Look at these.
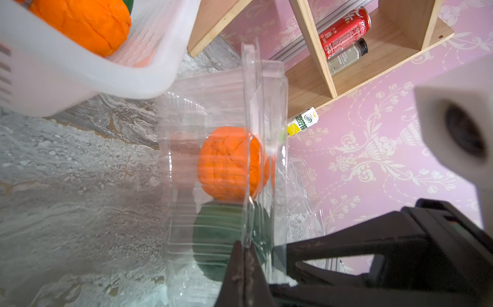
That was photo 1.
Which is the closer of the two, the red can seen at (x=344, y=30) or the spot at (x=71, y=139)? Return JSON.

{"answer": "spot at (x=71, y=139)"}

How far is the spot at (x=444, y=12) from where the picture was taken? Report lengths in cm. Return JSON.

{"answer_cm": 52.1}

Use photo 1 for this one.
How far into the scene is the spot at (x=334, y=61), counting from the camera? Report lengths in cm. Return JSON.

{"answer_cm": 49.2}

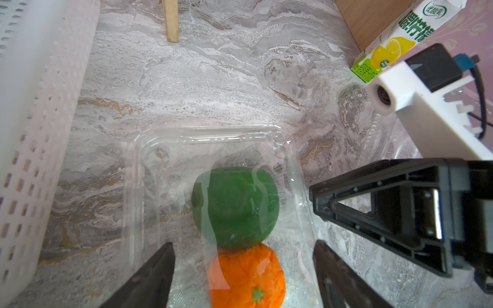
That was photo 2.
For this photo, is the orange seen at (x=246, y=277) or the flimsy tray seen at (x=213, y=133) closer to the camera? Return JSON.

{"answer": "orange"}

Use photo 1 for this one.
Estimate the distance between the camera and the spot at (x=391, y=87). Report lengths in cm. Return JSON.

{"answer_cm": 59.1}

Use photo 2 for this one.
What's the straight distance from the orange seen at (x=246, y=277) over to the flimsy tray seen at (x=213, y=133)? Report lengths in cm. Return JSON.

{"answer_cm": 13.9}

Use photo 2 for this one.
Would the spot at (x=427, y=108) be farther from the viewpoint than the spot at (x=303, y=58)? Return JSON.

{"answer": false}

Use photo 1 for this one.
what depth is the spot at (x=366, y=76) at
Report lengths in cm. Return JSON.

{"answer_cm": 49.8}

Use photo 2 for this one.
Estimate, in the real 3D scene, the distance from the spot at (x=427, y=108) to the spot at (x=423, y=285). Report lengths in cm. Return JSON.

{"answer_cm": 23.9}

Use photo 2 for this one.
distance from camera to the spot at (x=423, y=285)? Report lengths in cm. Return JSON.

{"answer_cm": 22.5}

